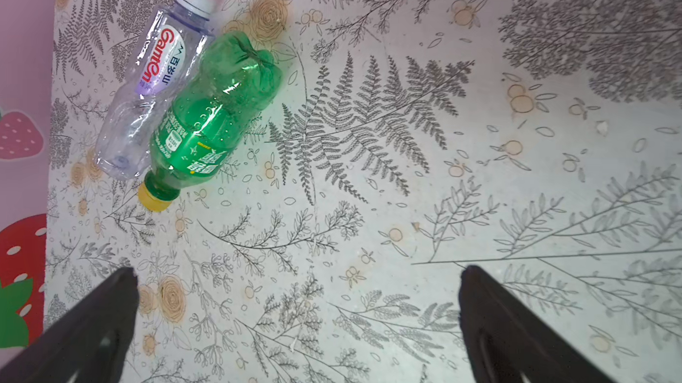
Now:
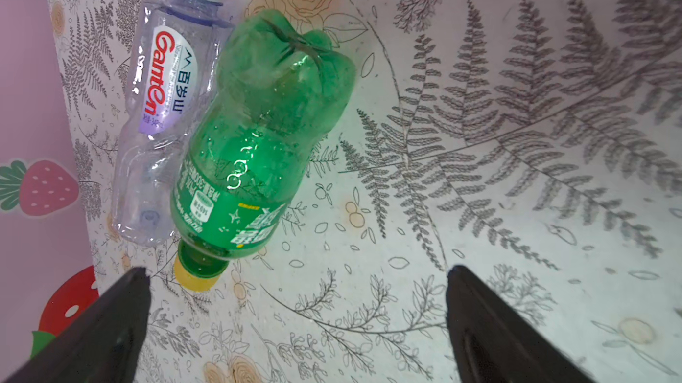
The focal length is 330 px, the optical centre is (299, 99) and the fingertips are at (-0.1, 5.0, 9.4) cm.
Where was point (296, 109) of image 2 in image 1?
[242, 91]
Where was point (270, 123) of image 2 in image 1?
[227, 96]
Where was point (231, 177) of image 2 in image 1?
[196, 124]
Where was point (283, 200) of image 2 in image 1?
[226, 148]
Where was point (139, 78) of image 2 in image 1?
[142, 55]
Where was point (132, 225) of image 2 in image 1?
[111, 160]
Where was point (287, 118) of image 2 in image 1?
[237, 95]
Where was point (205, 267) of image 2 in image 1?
[163, 193]
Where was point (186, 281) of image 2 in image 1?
[147, 202]
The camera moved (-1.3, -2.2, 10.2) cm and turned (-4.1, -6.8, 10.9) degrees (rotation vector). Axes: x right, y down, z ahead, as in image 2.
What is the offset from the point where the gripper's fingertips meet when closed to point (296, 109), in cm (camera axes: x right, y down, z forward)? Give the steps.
Same point in image 1: (242, 91)
Lens distortion: small
Corrected for the turn = (242, 91) rotated by (4.1, 6.8, -10.9) degrees = (279, 75)
Parallax in y = 75 − 109 = -34 px
Pixels from centre = 75 − 99 = -24 px
Depth = (focal length × move down − pixels from centre × move ahead) / parallax = (330 × (-2.2) − (-24) × 10.2) / (-34) = (-726 − (-244.8)) / (-34) = -481.2 / (-34) = 14.2 cm
Right of the camera = (x − centre x) × depth / focal length = (296 − 299) × 14.2 / 330 = -0.1 cm
Down from the camera = (y − centre y) × depth / focal length = (109 − 99) × 14.2 / 330 = 0.4 cm
From the fingertips = (right, down, depth) − fingertips = (-0.1, 0.4, 14.2) − (-0.1, 5.0, 9.4) = (0.0, -4.6, 4.8) cm
Is that point where the fingertips would close? no
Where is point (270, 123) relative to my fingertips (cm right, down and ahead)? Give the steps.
Same point in image 1: (227, 96)
Lens distortion: small
Corrected for the turn = (227, 96) rotated by (4.1, 6.8, -10.9) degrees = (265, 83)
Parallax in y = 83 − 123 = -40 px
Pixels from centre = 83 − 99 = -16 px
Depth = (focal length × move down − pixels from centre × move ahead) / parallax = (330 × (-2.2) − (-16) × 10.2) / (-40) = (-726 − (-163.2)) / (-40) = -562.8 / (-40) = 14.1 cm
Right of the camera = (x − centre x) × depth / focal length = (270 − 299) × 14.1 / 330 = -1.2 cm
Down from the camera = (y − centre y) × depth / focal length = (123 − 99) × 14.1 / 330 = 1.0 cm
From the fingertips = (right, down, depth) − fingertips = (-1.2, 1.0, 14.1) − (-0.1, 5.0, 9.4) = (-1.1, -4.0, 4.7) cm
Is that point where the fingertips would close? no
